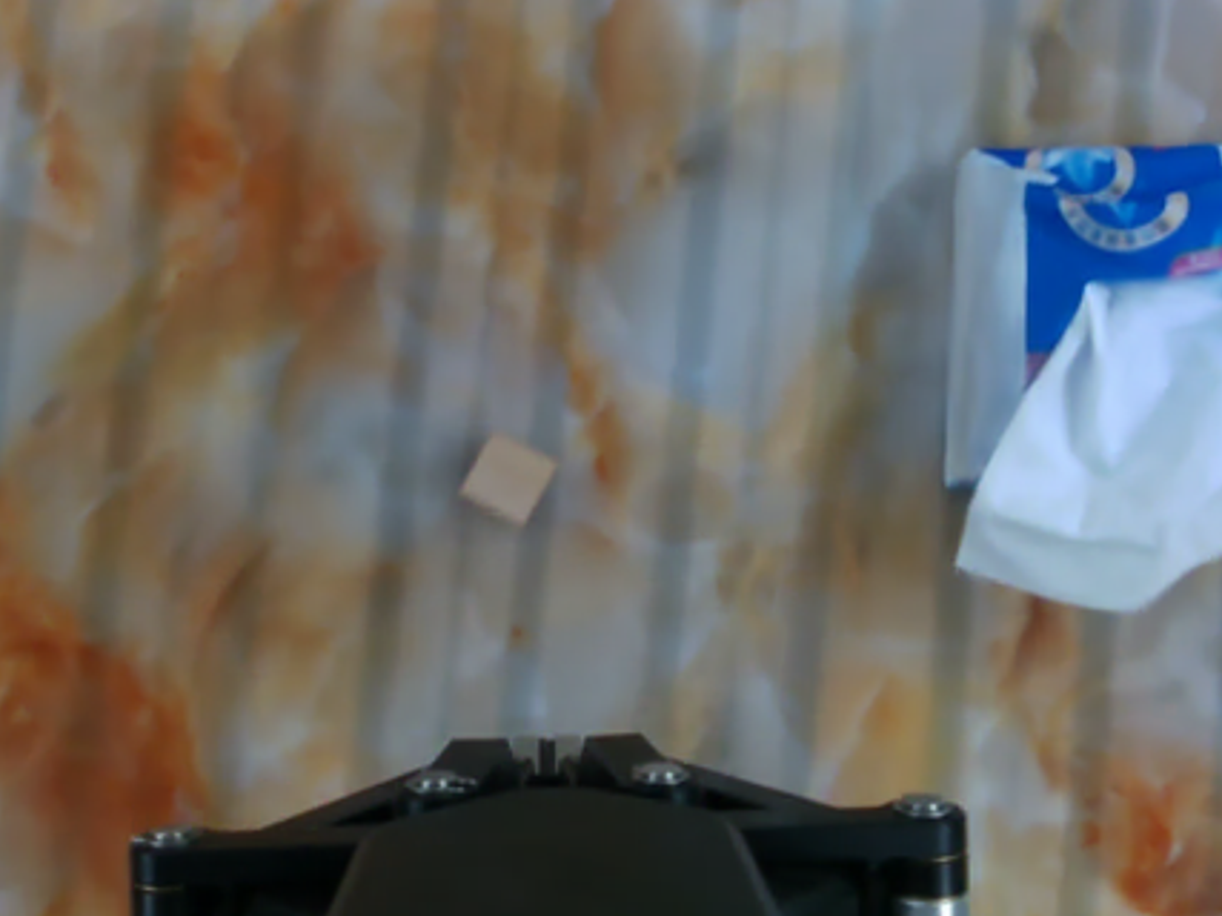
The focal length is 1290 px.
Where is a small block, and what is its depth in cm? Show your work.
Position in the image: (505, 485)
Edge pixels: (477, 464), (538, 494)
Size in pixels = √((538 - 477)² + (494 - 464)²) = 68 px
Real size ≈ 1.9 cm
Distance from the camera = focal length · real size / size in pixels = 1290 · 1.9 / 68 = 36.0 cm
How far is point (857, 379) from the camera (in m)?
0.372
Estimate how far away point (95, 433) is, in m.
0.374
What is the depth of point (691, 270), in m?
0.375
